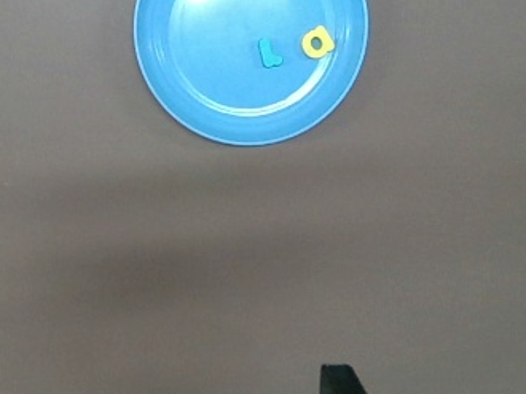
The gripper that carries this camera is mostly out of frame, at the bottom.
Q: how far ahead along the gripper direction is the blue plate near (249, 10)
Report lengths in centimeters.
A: approx. 38.5 centimeters
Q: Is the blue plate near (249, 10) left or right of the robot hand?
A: right
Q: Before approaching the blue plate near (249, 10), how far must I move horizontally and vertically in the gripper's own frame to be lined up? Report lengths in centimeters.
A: right 7.1 centimeters and up 14.5 centimeters
